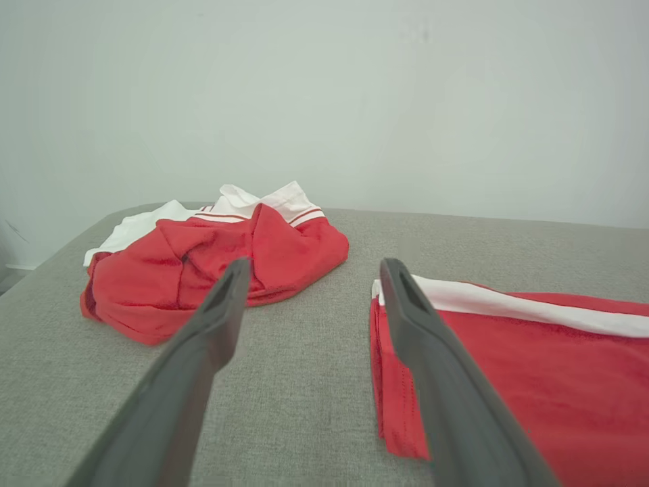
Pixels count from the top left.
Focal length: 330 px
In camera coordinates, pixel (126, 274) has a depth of 23.2 centimeters.
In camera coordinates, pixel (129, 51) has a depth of 50.6 centimeters.
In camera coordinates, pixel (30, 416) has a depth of 18.7 centimeters.
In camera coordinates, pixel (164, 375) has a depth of 6.3 centimeters.
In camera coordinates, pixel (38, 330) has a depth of 24.5 centimeters.
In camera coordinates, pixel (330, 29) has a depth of 49.6 centimeters.
